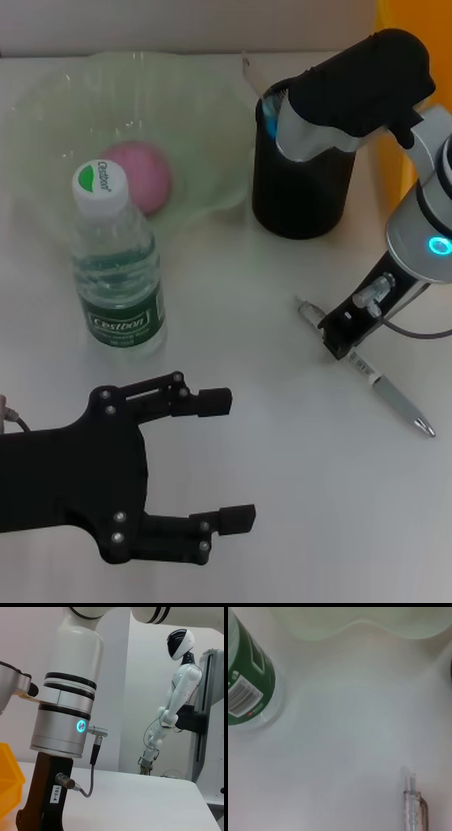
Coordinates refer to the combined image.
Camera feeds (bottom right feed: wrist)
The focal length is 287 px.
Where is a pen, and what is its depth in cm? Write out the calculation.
Position in the image: (414, 807)
Endpoints: (403, 805), (426, 803)
Span in pixels = sqrt((426 - 403)**2 + (805 - 803)**2) = 23 px
True span ~ 1.5 cm
Depth = focal length * true span / span in pixels = 287 * 1.5 / 23 = 18.7 cm
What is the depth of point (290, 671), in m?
0.223
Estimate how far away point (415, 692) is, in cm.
21.0
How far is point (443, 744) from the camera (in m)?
0.200
